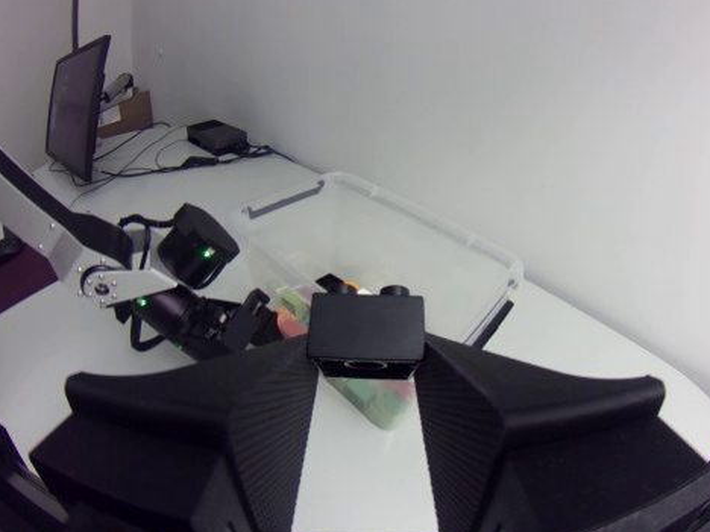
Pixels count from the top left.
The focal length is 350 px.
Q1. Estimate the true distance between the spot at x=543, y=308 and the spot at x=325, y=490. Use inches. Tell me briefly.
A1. About 17.8 inches apart.

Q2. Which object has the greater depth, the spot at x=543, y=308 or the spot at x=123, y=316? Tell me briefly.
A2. Probably the spot at x=543, y=308.

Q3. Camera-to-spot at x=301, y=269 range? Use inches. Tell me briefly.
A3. Roughly 19.1 inches.

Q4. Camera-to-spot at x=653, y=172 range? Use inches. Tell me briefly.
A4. Roughly 14.3 inches.

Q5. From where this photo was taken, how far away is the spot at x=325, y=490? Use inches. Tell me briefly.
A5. Depth: 11.7 inches.

